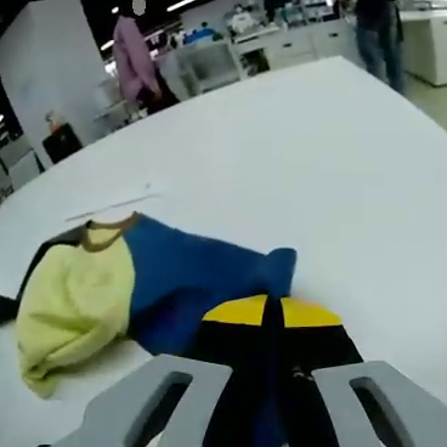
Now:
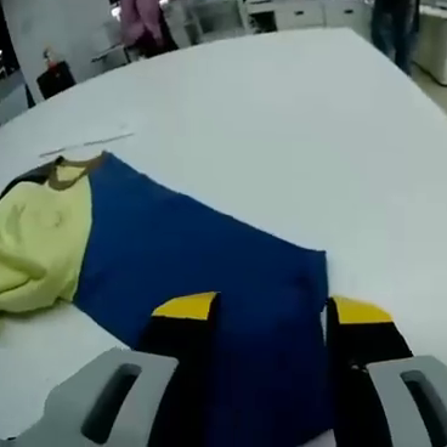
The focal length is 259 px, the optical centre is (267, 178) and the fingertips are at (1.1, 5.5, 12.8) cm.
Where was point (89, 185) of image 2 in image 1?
[125, 243]
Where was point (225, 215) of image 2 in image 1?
[259, 254]
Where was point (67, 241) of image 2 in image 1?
[114, 293]
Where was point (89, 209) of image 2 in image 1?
[130, 264]
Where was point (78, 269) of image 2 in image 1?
[127, 315]
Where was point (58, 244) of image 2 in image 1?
[107, 298]
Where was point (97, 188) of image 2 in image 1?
[135, 245]
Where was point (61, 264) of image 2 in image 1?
[111, 314]
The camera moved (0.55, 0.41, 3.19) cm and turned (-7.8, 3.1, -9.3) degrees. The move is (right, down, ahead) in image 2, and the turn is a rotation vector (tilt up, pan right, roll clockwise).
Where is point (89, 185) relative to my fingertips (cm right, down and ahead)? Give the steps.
In image 1: (125, 243)
Lens distortion: too large to triangulate
Depth ≈ 25.9 cm
Right of the camera ≈ -21.6 cm
Down from the camera ≈ 0.8 cm
Offset = (right, down, depth) - fingertips = (-21.6, 0.8, 25.9) - (1.1, 5.5, 12.8) = (-22.7, -4.7, 13.1) cm
Would closing now pinch that exact spot? no
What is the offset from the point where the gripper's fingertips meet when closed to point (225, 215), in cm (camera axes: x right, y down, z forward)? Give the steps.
In image 1: (259, 254)
Lens distortion: too large to triangulate
Depth ≈ 20.3 cm
Right of the camera = (x - centre x) * depth / focal length = (225 - 267) * 20.3 / 259 = -3.3 cm
Down from the camera = (y - centre y) * depth / focal length = (215 - 178) * 20.3 / 259 = 2.9 cm
Offset = (right, down, depth) - fingertips = (-3.3, 2.9, 20.3) - (1.1, 5.5, 12.8) = (-4.4, -2.6, 7.5) cm
Would closing now pinch that exact spot? no
